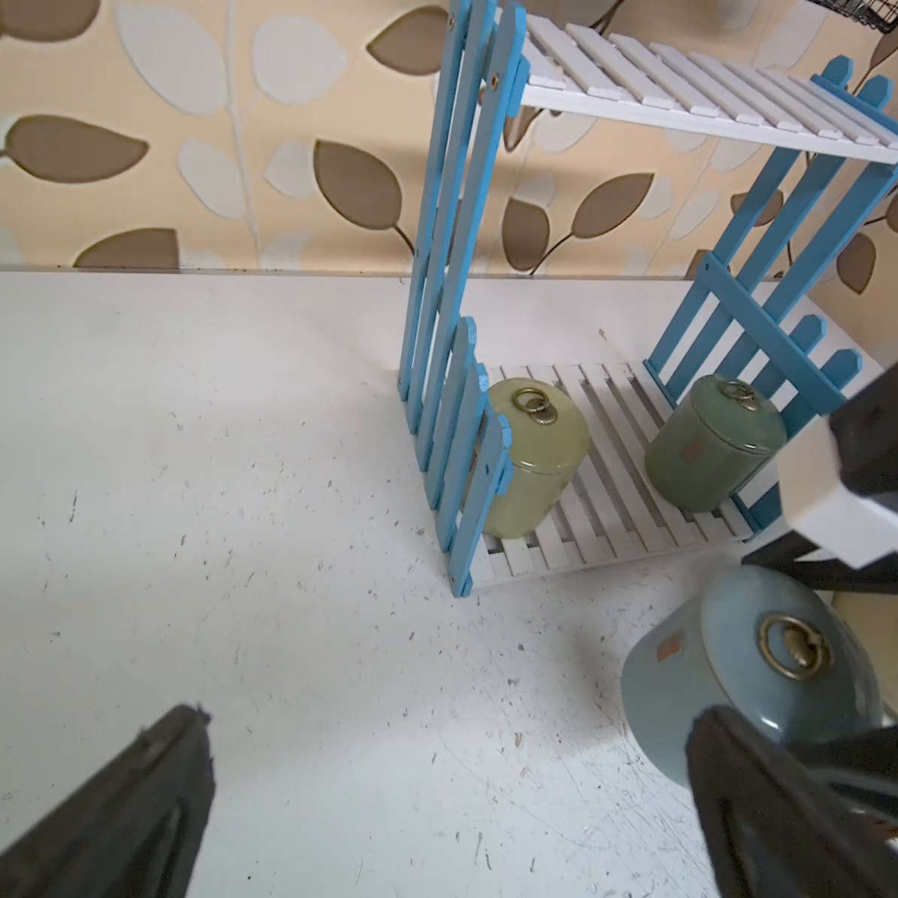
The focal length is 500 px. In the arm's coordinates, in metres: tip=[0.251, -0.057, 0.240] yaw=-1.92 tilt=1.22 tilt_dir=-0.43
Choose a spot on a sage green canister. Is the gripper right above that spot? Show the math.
Sage green canister: pixel (723, 432)
Going straight down, the gripper lands at: (362, 859)
Offset right in the picture ≈ 0.237 m
Offset up in the picture ≈ 0.238 m
Picture right, in the arm's axes = (cos(yaw), sin(yaw)) = (cos(-1.92), sin(-1.92)) = (-0.342, -0.940)
Picture up, in the arm's axes = (-sin(yaw), cos(yaw)) = (0.940, -0.342)
Move = offset right × picture right + offset up × picture up = 0.237 × (-0.342, -0.940) + 0.238 × (0.940, -0.342) = (0.143, -0.304) m
Goal = tip + move = (0.251, -0.057) + (0.143, -0.304) = (0.394, -0.361) m
Distance to move = √(0.143² + (-0.304)²) = 0.336 m
Lined up (within 0.02 m)? 0.336 ≥ 0.02, so no
